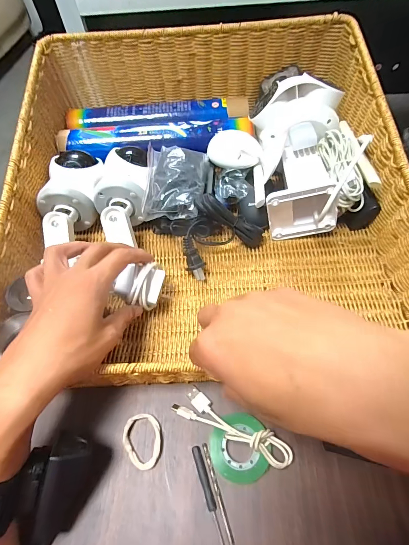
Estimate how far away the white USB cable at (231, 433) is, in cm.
26.9
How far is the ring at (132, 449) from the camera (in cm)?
27.5
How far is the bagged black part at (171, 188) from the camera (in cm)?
39.1
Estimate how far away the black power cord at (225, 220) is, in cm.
35.0
